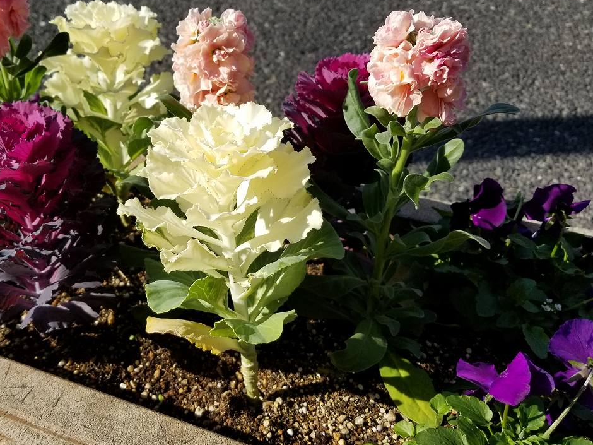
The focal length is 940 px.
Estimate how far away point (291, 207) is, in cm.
80.9
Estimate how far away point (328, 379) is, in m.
0.965
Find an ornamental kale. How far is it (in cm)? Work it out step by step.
Pixel: (228, 229)
Edge pixels: (225, 105), (249, 396)
Size in pixels = √((249 - 225)² + (396 - 105)²) = 292 px
True size ≈ 24.9 cm
Depth = focal length × true size / size in pixels = 940 × 24.9 / 292 = 80.2 cm
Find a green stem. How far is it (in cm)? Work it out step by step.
Pixel: (388, 223)
Edge pixels: (369, 314), (406, 137)
Size in pixels = √((406 - 369)² + (314 - 137)²) = 181 px
True size ≈ 17.3 cm
Depth = focal length × true size / size in pixels = 940 × 17.3 / 181 = 89.8 cm
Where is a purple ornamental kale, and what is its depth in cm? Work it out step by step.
Pixel: (26, 218)
Edge pixels: (17, 103), (35, 327)
Size in pixels = √((35 - 17)² + (327 - 103)²) = 225 px
True size ≈ 22.4 cm
Depth = focal length × true size / size in pixels = 940 × 22.4 / 225 = 93.6 cm
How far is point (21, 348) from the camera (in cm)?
99.2
